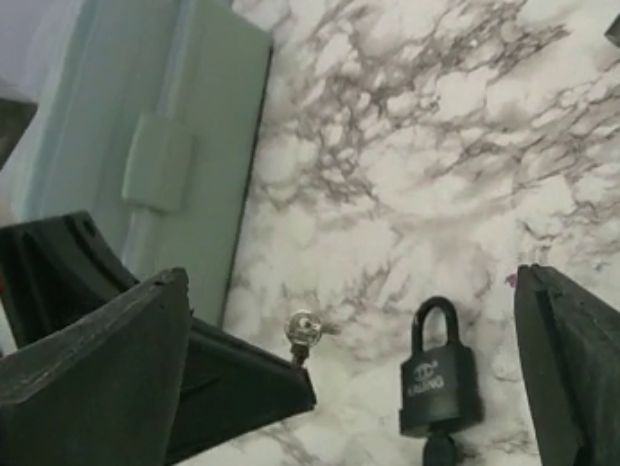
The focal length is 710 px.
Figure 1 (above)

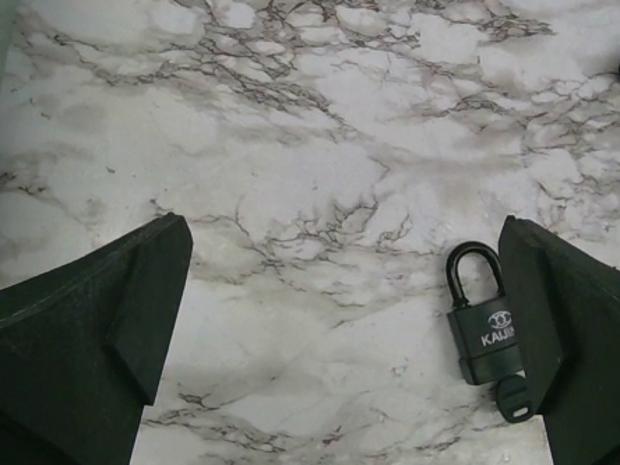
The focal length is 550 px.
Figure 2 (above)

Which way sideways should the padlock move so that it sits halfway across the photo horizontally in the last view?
Left.
